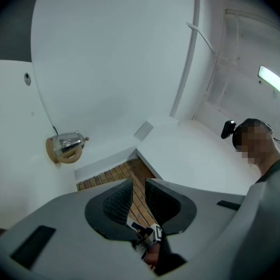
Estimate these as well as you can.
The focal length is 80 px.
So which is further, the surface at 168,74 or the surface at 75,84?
surface at 168,74
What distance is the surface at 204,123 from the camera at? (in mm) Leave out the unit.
1623
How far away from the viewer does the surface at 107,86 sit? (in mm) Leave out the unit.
490
